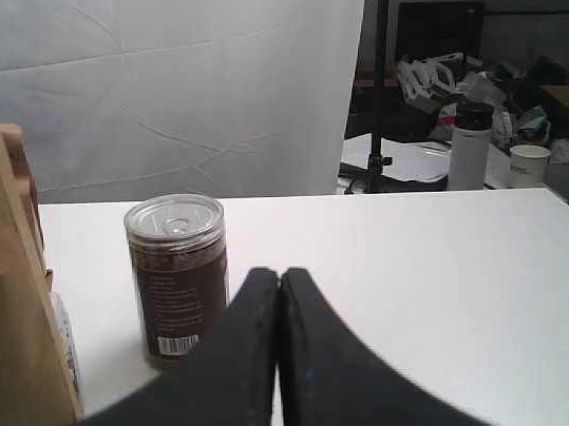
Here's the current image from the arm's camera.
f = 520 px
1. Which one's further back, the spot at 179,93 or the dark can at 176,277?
The spot at 179,93.
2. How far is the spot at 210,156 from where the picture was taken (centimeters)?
107.1 centimeters.
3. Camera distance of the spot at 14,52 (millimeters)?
968 millimeters.
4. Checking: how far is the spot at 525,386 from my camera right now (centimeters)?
40.1 centimeters.
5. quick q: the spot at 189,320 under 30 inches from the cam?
Yep.
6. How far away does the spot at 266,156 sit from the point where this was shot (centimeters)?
107.5 centimeters.
